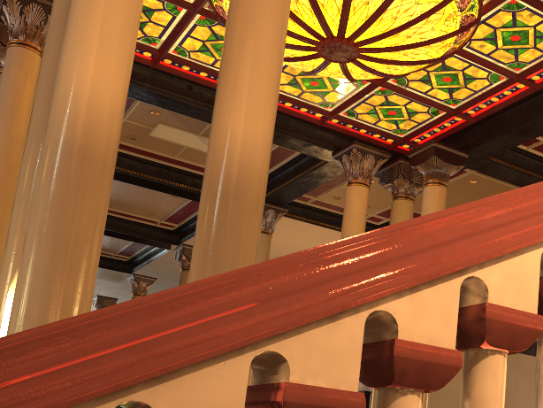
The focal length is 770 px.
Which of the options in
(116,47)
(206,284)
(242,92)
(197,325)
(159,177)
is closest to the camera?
(197,325)

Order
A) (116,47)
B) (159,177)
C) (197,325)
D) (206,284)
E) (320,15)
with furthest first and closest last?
(159,177) > (320,15) > (116,47) > (206,284) > (197,325)

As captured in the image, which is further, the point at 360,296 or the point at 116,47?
the point at 116,47

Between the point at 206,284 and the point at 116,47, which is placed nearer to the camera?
the point at 206,284

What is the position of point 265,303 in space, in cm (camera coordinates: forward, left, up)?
(81, 0, -10)

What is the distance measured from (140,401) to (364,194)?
35.6ft

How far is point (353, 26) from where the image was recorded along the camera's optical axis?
8174mm

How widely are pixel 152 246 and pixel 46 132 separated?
1573cm

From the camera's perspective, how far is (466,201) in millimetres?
13944

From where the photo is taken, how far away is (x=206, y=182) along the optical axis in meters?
4.34

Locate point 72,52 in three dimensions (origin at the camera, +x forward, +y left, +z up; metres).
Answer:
(4.11, 0.97, 0.72)

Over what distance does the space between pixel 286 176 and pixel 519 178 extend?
156 inches

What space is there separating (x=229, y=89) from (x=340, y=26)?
3998mm

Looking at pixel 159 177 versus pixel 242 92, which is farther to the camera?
pixel 159 177

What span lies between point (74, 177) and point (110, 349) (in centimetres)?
325

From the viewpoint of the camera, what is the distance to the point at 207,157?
4421 mm

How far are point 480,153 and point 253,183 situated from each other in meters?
7.60

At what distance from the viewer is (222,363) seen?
2.49ft

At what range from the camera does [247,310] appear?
0.80 meters

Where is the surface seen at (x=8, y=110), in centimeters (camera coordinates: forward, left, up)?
(874, 273, 93)

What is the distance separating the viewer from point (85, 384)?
2.29ft

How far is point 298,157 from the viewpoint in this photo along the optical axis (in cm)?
1301

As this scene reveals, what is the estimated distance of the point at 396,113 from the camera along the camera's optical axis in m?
11.0
